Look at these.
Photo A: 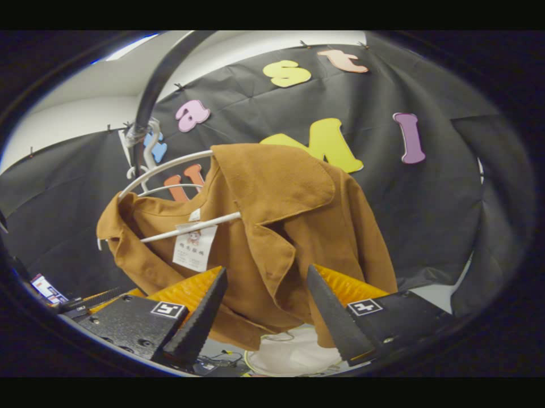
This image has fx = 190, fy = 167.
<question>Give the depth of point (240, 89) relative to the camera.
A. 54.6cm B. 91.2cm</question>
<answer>B</answer>
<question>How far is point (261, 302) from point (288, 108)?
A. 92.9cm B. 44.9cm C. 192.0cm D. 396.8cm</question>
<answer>A</answer>
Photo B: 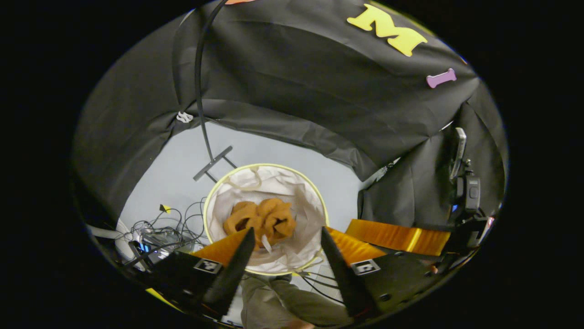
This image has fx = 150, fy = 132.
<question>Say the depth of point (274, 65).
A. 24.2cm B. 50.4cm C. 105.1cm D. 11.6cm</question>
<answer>B</answer>
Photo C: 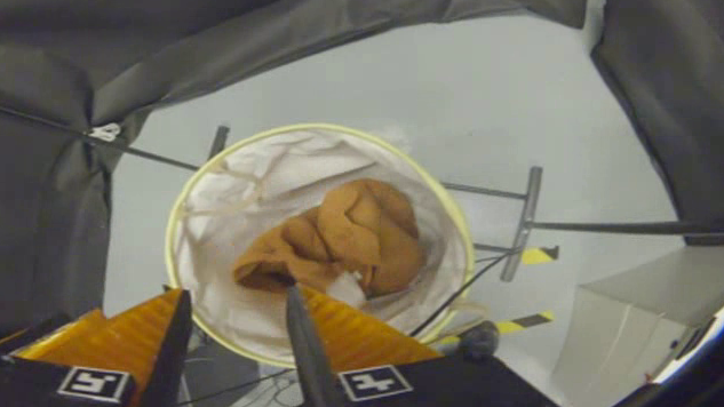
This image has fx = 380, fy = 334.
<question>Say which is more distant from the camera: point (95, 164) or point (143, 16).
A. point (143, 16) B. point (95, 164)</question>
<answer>B</answer>
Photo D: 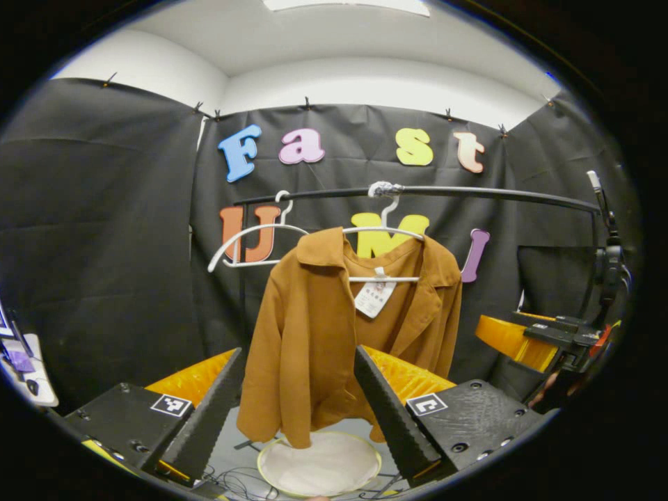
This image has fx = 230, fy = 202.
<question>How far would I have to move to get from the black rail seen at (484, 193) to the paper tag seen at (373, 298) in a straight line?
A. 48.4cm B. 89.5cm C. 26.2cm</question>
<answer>C</answer>
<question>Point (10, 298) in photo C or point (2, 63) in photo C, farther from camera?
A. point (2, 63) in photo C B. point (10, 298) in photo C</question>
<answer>B</answer>
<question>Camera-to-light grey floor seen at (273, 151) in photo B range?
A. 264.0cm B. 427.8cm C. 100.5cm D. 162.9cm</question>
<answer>C</answer>
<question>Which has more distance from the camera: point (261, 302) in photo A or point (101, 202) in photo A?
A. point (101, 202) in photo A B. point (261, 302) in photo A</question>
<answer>A</answer>
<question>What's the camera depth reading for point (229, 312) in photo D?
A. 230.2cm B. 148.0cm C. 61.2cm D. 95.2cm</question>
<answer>D</answer>
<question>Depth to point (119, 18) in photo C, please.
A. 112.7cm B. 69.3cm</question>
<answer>B</answer>
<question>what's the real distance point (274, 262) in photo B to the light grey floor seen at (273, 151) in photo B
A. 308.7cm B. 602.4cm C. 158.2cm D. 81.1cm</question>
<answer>D</answer>
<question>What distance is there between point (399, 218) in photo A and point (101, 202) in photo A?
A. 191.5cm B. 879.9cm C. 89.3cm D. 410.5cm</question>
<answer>A</answer>
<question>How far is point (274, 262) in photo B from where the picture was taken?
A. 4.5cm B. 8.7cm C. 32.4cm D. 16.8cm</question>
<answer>C</answer>
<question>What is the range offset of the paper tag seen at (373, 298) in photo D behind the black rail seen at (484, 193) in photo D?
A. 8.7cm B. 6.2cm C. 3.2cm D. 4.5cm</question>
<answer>A</answer>
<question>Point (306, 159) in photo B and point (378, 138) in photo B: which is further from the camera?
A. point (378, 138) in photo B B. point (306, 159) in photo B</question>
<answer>B</answer>
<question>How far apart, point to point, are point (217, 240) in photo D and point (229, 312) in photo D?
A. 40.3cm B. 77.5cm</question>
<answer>A</answer>
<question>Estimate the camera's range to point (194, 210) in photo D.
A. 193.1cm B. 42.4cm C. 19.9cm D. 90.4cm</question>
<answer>D</answer>
